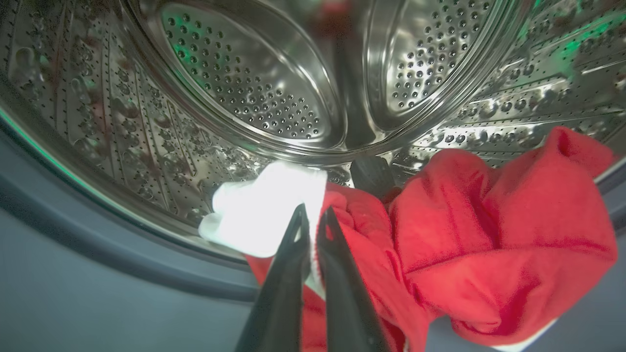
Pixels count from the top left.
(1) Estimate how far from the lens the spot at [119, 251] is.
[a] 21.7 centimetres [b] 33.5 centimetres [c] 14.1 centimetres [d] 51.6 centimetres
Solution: c
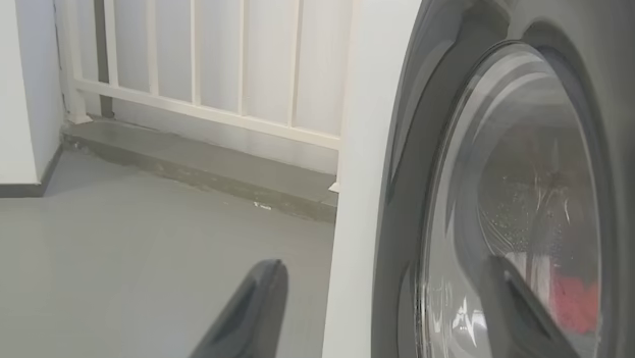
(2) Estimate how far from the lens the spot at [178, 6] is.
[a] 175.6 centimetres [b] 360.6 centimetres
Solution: a
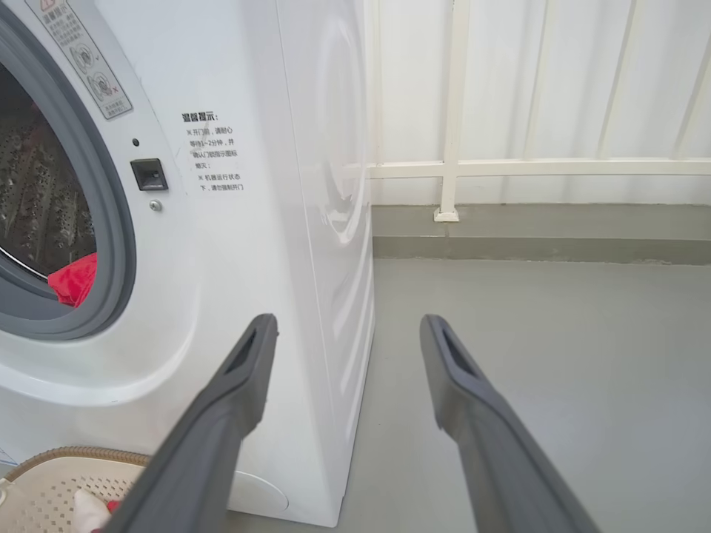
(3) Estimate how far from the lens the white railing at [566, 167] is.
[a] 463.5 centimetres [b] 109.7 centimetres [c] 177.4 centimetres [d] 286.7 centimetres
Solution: b
